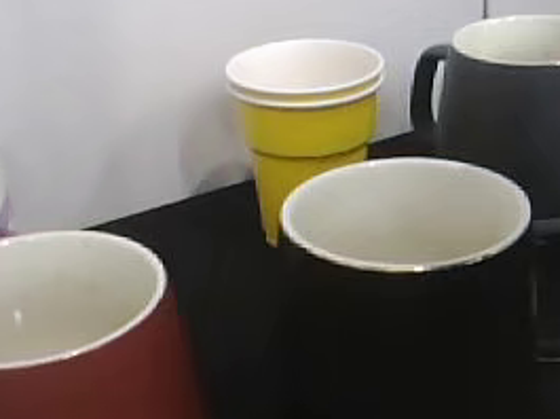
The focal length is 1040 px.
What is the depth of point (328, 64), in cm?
50.0
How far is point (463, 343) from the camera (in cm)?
31.0
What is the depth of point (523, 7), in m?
0.64
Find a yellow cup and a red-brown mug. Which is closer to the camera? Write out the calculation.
Yellow cup: pixel (305, 117), depth ≈ 45.4 cm
Red-brown mug: pixel (39, 403), depth ≈ 27.1 cm
Depths: 27.1 < 45.4
Answer: red-brown mug
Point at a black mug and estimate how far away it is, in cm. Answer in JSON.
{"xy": [408, 307], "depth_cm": 30.4}
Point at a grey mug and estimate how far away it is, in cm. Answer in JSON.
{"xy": [525, 106], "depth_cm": 46.6}
